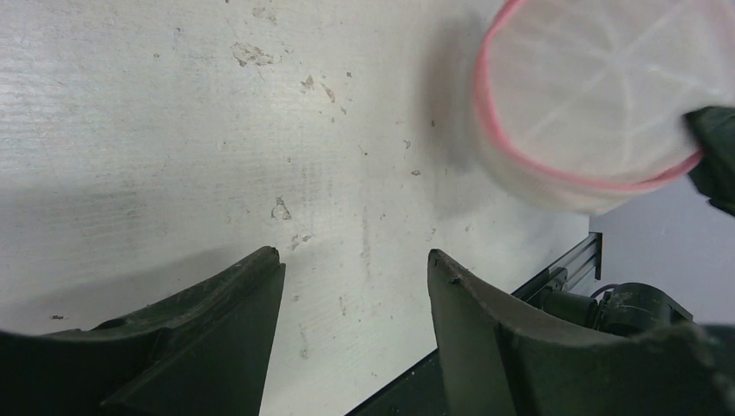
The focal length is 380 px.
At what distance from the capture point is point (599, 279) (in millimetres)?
728

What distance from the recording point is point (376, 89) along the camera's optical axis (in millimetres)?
250

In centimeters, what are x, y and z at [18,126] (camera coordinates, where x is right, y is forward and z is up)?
(-11.8, 12.6, 2.9)

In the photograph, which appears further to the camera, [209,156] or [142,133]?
[209,156]

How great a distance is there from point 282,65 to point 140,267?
0.394ft

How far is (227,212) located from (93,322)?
0.069m

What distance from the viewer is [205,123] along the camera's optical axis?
171 millimetres

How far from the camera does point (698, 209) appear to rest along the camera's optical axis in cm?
59.5

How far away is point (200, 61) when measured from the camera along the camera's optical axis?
0.549 ft

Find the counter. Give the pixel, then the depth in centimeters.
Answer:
(173,131), 16.2 centimeters

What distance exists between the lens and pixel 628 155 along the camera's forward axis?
228 millimetres

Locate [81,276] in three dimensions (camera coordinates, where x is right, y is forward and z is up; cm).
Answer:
(-10.9, 14.2, -2.5)

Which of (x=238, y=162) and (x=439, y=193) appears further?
(x=439, y=193)

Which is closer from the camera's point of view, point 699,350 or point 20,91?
point 699,350

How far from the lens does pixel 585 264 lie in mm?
663

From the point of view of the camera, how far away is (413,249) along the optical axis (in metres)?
0.294

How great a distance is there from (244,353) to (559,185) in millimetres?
210

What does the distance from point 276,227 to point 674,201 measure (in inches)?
27.45
